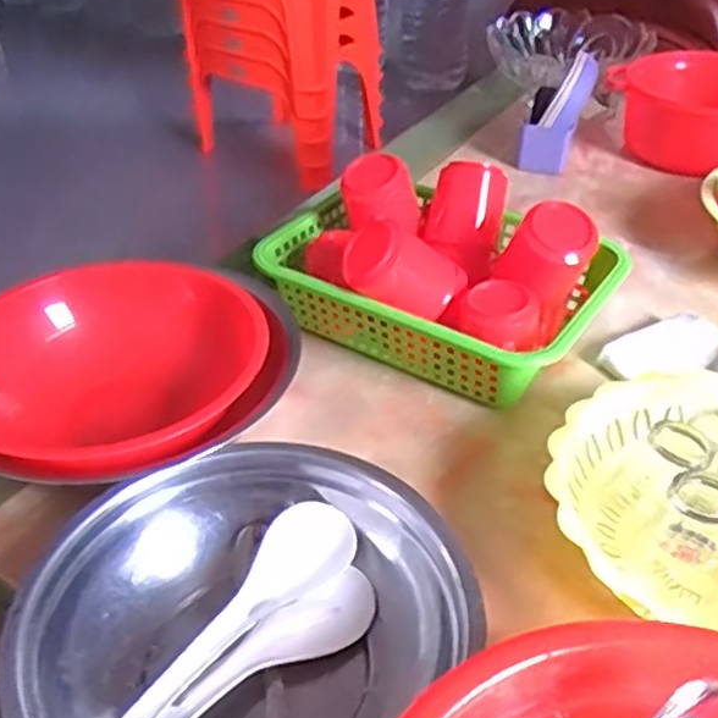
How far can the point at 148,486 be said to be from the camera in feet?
1.677

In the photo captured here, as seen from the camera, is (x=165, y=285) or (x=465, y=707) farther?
(x=165, y=285)

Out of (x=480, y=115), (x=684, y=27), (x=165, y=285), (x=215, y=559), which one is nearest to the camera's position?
(x=215, y=559)

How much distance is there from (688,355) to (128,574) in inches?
20.46

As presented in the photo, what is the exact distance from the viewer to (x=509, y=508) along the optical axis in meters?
0.588

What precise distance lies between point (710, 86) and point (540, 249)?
609 millimetres

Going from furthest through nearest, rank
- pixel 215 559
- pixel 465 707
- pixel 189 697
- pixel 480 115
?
pixel 480 115 → pixel 215 559 → pixel 189 697 → pixel 465 707

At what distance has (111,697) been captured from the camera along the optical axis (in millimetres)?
449

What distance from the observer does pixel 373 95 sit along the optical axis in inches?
87.38

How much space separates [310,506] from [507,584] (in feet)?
0.482

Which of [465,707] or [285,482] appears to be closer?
[465,707]

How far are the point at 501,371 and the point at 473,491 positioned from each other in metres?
0.099

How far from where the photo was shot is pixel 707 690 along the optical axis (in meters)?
0.346

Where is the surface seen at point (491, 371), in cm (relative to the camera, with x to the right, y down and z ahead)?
(10.8, 1.1, 63.2)

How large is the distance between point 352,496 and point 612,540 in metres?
0.189

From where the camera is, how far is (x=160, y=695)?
0.418 metres

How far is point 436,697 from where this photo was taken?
1.184ft

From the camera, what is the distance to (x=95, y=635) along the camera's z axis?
0.464 m

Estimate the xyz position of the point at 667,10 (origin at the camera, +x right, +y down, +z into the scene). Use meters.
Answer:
(0.609, -0.687, 1.597)

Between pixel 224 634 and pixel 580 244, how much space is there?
424 millimetres

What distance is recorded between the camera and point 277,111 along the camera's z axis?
242.7 cm

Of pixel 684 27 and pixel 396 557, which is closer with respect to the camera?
pixel 396 557

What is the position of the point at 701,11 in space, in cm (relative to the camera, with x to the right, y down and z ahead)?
(67.0, -67.7, 158.1)
